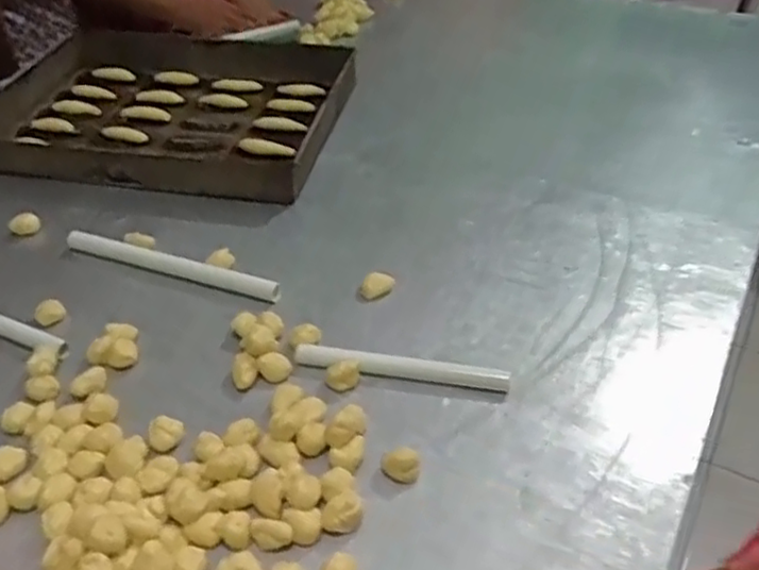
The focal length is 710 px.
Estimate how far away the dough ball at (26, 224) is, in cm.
87.7
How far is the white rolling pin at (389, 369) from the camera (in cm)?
68.3
